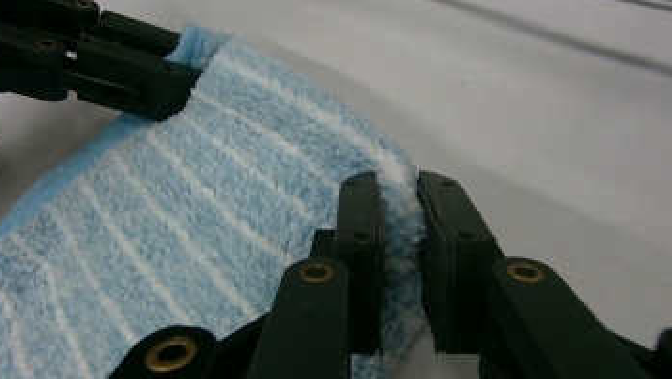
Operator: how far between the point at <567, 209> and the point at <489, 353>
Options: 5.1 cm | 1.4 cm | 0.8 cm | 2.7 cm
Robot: 5.1 cm
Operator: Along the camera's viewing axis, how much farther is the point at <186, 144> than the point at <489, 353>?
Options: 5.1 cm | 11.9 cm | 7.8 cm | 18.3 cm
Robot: 7.8 cm
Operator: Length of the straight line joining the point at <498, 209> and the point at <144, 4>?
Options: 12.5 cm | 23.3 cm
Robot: 23.3 cm
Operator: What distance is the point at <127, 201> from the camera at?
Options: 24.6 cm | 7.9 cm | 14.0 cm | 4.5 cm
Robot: 14.0 cm
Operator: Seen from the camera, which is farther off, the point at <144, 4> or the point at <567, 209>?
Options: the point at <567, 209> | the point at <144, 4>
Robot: the point at <144, 4>
